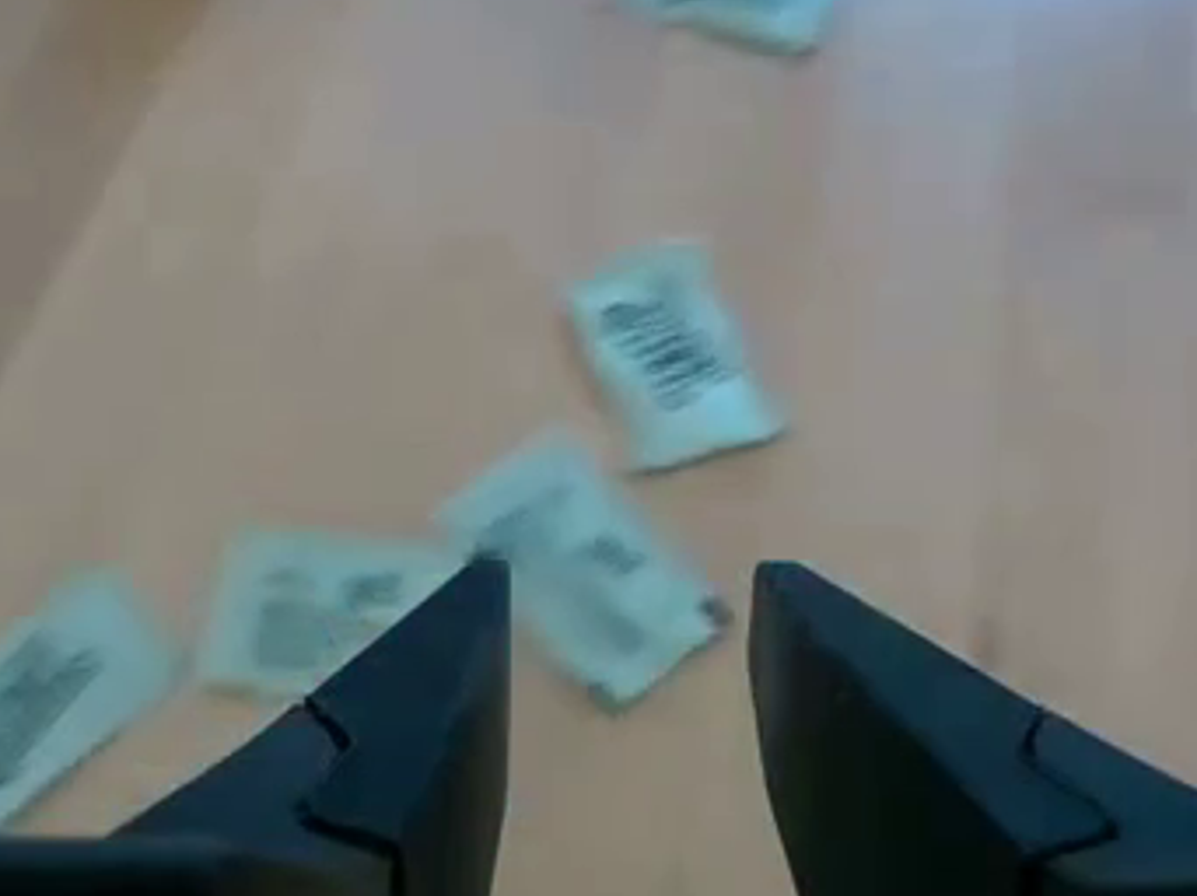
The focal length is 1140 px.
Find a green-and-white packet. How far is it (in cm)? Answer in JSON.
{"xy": [617, 603], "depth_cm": 24.5}
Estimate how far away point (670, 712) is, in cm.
23.3
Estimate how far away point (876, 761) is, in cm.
7.5
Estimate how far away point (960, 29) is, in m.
0.321
